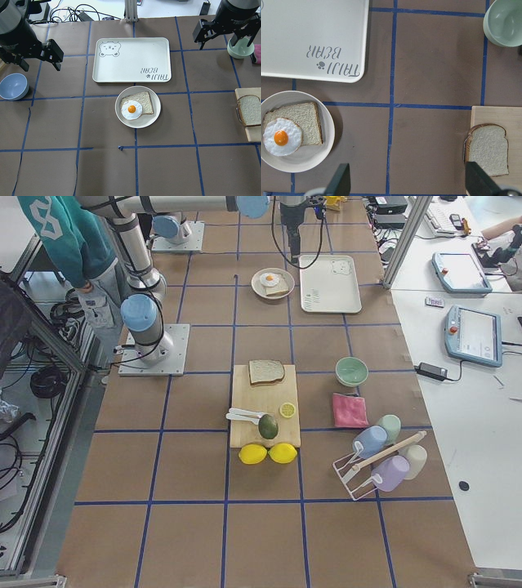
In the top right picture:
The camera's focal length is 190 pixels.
The round off-white plate near x=328, y=140 is at a depth of 0.47 m.
The photo places pixel x=297, y=145 at a depth of 0.46 m.
The estimated depth of pixel x=500, y=36 from the camera is 0.47 m.
The direct distance between the round off-white plate near x=328, y=140 and pixel x=428, y=121 works out to 0.26 m.
From where the picture was taken, pixel x=428, y=121 is about 0.49 m away.
Pixel x=272, y=120 appears at a camera distance of 0.45 m.
In the real scene, pixel x=297, y=145 and pixel x=403, y=159 are separated by 0.27 m, point to point.
